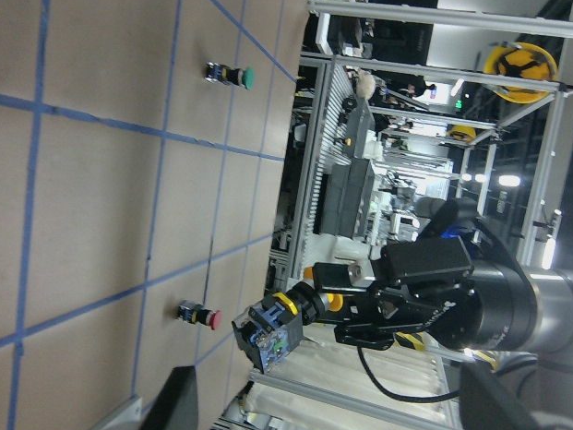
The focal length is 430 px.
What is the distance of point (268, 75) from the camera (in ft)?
3.491

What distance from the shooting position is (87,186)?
0.523 meters

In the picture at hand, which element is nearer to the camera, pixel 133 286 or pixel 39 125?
pixel 39 125

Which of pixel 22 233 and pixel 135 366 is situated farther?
pixel 135 366

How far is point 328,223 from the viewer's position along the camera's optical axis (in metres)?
2.204

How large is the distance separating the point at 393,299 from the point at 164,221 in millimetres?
456

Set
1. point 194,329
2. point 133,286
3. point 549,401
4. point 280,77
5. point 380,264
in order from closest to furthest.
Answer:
point 380,264 → point 549,401 → point 133,286 → point 194,329 → point 280,77

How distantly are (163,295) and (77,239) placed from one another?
25.8cm

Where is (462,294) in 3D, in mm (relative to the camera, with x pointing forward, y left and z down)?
(357, -147, 67)

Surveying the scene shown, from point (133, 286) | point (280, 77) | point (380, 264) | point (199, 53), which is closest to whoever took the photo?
point (380, 264)

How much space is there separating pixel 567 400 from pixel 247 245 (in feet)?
2.772

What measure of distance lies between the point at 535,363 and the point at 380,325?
7.01 inches

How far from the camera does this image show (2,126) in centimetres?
40.1

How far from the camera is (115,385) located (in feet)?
2.117

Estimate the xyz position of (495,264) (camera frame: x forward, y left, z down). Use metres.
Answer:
(0.367, -0.179, 0.042)

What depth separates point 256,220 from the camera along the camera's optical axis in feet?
3.887

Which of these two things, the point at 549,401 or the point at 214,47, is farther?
the point at 214,47

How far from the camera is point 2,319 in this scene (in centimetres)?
43.4

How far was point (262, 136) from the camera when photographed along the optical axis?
3.626 feet

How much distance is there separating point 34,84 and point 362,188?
1864 millimetres

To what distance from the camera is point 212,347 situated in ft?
3.360

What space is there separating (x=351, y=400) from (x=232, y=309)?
51.2 centimetres

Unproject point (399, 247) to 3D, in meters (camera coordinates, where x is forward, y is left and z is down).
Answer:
(0.349, -0.092, 0.027)
